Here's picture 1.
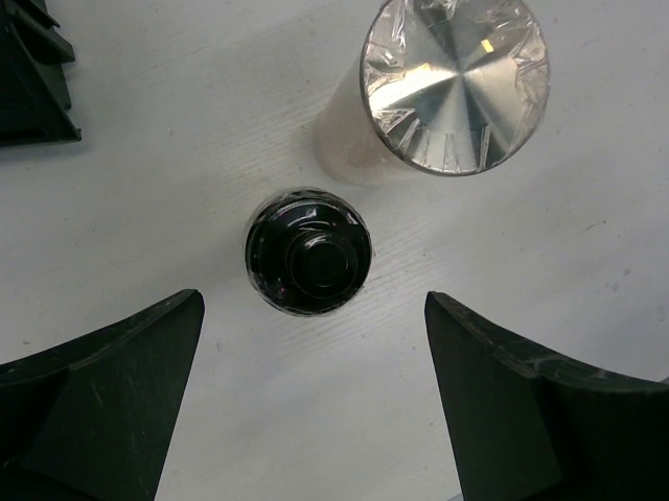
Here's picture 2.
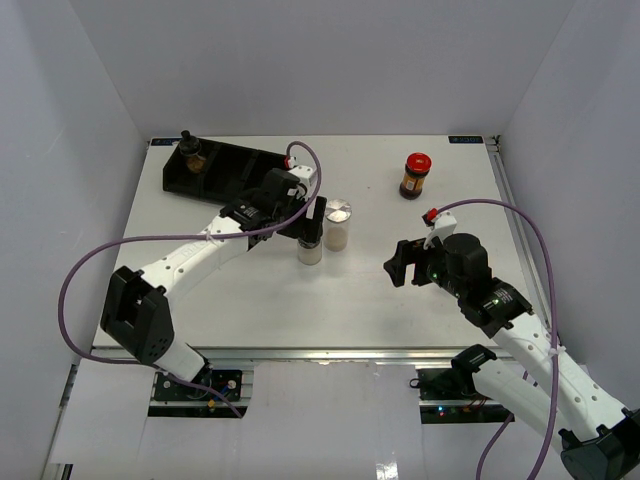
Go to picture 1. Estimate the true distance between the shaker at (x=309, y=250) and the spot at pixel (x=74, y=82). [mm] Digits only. 218
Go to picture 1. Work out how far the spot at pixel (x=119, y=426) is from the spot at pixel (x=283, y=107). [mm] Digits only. 233
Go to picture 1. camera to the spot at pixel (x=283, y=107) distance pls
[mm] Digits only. 279
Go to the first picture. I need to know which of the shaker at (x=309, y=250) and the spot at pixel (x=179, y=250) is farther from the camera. spot at pixel (x=179, y=250)
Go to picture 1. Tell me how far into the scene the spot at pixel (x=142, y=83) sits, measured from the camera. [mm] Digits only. 263
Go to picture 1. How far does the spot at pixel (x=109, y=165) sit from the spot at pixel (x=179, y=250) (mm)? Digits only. 70
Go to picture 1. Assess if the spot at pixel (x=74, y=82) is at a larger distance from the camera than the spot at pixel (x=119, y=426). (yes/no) yes
